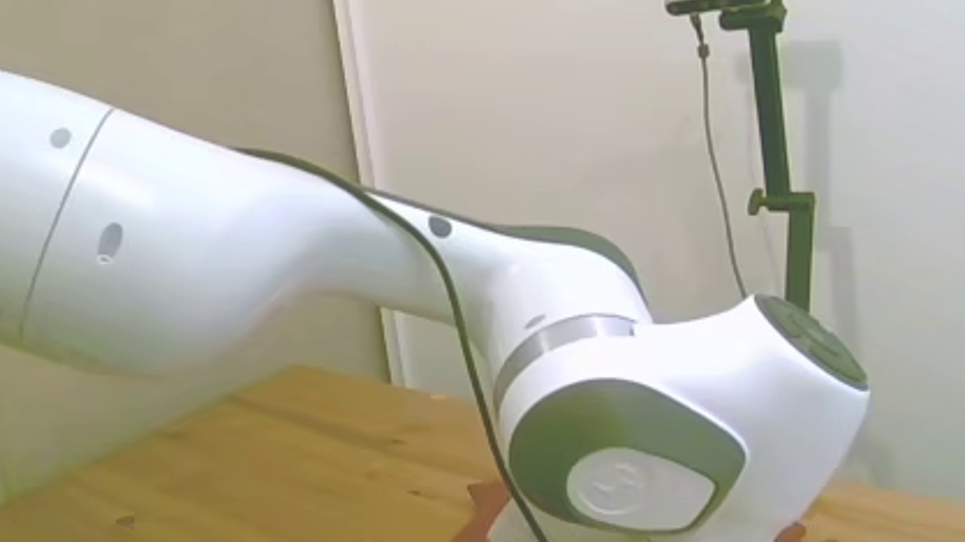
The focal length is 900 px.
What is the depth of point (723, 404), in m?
0.419
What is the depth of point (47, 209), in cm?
33.2
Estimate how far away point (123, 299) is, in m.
0.342
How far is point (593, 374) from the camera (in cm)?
41.0
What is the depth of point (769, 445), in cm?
42.8
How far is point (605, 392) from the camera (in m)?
0.404
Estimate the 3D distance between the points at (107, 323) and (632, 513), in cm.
24.9
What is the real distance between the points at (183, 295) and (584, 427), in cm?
18.3
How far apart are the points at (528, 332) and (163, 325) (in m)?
0.187
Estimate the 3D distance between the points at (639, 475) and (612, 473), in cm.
1.3
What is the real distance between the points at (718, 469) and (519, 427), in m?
0.092
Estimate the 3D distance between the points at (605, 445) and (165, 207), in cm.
21.3
